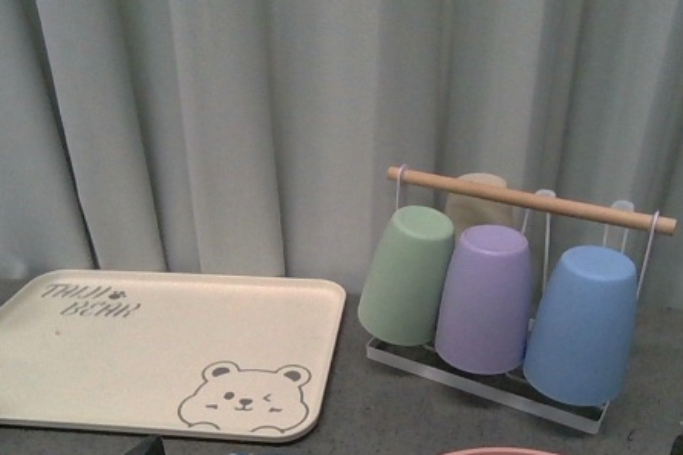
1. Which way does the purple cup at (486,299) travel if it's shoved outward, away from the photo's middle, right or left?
right
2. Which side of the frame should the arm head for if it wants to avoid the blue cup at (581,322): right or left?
left
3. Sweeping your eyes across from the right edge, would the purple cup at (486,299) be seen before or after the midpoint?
before
